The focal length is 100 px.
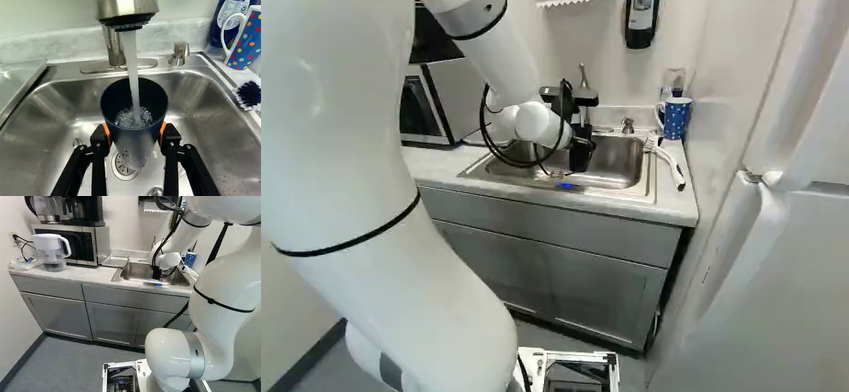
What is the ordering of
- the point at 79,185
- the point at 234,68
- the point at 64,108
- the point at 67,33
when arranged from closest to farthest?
1. the point at 79,185
2. the point at 234,68
3. the point at 67,33
4. the point at 64,108

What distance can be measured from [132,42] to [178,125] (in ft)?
1.275

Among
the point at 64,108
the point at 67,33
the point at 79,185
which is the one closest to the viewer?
the point at 79,185

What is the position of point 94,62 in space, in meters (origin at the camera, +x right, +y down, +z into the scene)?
(-0.147, -0.145, 0.355)

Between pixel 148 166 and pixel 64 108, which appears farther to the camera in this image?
pixel 64 108

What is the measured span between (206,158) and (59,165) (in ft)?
1.582

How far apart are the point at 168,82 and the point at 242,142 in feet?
0.748

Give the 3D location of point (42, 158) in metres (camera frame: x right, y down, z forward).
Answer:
(-0.278, 0.169, 0.288)

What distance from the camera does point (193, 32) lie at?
332 mm

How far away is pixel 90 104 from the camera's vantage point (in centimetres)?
38.9

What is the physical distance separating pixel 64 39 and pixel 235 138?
562 mm

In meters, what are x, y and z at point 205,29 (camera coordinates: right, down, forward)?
(0.246, -0.248, 0.328)

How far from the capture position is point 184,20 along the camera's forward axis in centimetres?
31.5

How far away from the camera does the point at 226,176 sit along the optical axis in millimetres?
225

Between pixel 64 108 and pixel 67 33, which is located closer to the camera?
pixel 67 33

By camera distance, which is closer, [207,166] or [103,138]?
[103,138]

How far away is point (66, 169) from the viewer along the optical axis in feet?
0.311

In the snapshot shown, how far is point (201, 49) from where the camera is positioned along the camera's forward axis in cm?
36.6

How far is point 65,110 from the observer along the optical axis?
1.240ft

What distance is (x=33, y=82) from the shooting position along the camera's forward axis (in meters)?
0.292

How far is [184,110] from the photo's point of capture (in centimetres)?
38.5

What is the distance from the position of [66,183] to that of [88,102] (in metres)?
0.326

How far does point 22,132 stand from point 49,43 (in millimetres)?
297
